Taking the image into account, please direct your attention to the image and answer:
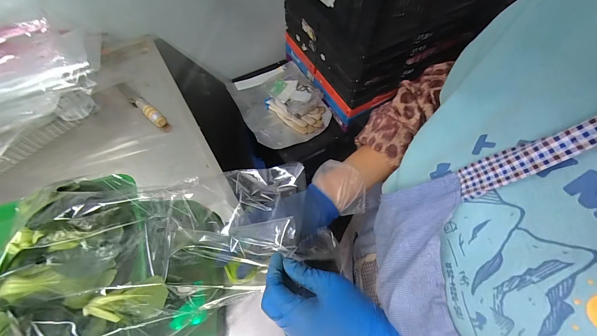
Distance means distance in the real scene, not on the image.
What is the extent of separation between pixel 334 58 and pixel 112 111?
56.9 cm

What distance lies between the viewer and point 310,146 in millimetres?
866

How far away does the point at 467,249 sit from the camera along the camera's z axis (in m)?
0.207

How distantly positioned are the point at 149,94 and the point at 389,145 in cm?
55.0

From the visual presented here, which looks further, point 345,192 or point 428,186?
point 345,192

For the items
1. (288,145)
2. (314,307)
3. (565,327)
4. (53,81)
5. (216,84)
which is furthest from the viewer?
(216,84)

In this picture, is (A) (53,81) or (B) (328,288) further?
(A) (53,81)

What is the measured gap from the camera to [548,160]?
0.546 feet

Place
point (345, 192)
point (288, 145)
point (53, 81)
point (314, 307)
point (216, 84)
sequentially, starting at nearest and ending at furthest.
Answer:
point (314, 307), point (345, 192), point (53, 81), point (288, 145), point (216, 84)

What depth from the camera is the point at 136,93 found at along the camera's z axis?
624 millimetres

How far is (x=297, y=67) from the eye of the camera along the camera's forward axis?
3.294ft

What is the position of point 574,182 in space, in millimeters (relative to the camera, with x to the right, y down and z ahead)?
(160, 8, 159)

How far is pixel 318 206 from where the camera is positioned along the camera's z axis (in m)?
0.361

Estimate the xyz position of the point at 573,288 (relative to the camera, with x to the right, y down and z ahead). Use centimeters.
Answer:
(14.8, 6.5, 14.8)

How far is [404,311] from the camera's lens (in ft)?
0.740

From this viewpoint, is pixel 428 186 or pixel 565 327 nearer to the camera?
pixel 565 327

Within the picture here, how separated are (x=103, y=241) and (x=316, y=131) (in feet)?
2.186

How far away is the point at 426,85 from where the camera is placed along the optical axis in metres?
0.359

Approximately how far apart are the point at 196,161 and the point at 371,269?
381 mm

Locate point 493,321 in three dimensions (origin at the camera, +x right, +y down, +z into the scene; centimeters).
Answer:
(12.7, 10.0, 17.9)

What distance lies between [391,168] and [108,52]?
69.4cm

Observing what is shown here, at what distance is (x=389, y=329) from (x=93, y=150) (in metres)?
0.723

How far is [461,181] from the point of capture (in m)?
0.216
